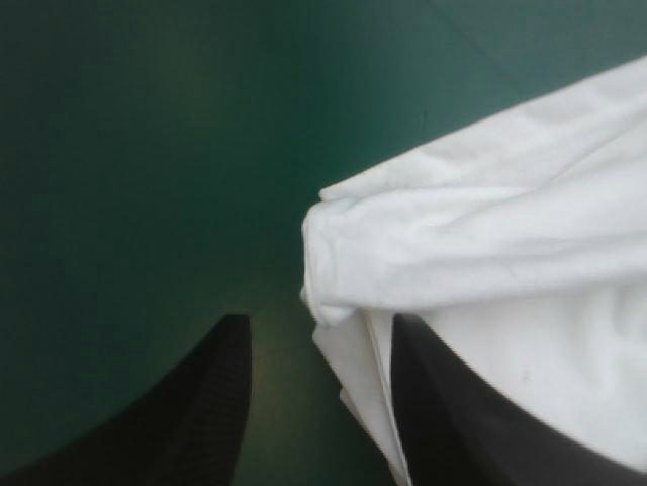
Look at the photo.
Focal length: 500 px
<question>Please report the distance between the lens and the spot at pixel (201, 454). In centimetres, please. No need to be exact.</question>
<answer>About 8 cm.</answer>
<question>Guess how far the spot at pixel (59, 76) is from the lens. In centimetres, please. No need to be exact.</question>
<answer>About 27 cm.</answer>
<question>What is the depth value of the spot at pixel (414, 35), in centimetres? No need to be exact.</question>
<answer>About 23 cm.</answer>
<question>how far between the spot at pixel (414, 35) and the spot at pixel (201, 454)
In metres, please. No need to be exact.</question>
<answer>About 0.20 m.</answer>
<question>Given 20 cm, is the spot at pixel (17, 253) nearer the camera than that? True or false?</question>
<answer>False.</answer>
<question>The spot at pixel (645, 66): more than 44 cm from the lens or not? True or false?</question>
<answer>False.</answer>
